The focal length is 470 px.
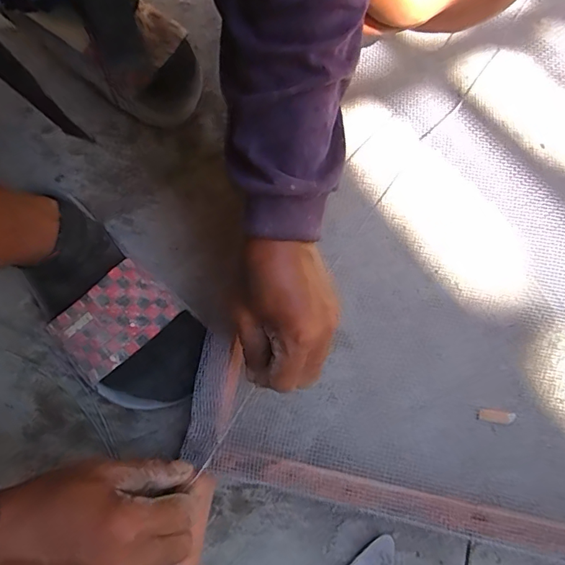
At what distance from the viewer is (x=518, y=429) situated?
0.426 metres

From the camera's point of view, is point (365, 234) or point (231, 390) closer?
point (231, 390)

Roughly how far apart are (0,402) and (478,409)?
0.457 metres

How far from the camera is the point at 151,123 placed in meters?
0.553

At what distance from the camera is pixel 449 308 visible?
0.466 meters

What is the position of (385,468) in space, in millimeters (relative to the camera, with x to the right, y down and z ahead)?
(92, 166, 421)

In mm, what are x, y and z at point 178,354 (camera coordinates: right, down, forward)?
(-97, 67, 441)

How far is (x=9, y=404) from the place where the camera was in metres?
0.463

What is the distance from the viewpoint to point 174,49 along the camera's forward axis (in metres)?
0.558

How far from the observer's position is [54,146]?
57.3 centimetres

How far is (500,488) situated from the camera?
0.407m

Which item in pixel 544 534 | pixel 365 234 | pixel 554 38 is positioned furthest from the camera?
pixel 554 38

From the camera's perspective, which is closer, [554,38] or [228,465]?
[228,465]

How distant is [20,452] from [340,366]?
316 mm

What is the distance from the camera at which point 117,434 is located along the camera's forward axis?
1.472 ft

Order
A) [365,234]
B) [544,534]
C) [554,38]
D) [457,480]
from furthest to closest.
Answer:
1. [554,38]
2. [365,234]
3. [457,480]
4. [544,534]

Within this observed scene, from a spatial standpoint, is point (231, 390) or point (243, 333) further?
point (231, 390)

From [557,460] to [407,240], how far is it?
0.800 feet

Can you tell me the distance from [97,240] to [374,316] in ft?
0.904

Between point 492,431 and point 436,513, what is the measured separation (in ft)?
0.344

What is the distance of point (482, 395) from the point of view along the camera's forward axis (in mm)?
436

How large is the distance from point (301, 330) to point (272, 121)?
0.462 ft

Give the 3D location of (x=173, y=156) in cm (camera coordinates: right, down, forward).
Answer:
(-12.5, -14.4, 54.1)
